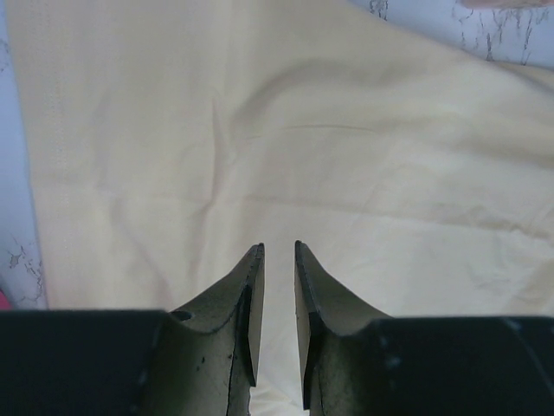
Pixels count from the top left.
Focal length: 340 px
The spot at pixel column 62, row 284 sits 24 cm from the camera.
The direct distance between the spot at pixel column 295, row 221 and the spot at pixel column 62, row 284 works out to 18 cm.
The camera sees the spot at pixel column 83, row 155 at a depth of 21 cm.
Measured in 3D, the distance from the spot at pixel column 83, row 155 to the spot at pixel column 183, row 254 is 9 cm.
With the spot at pixel column 29, row 171 set to zero depth, the spot at pixel column 118, row 269 sits at 4 cm.
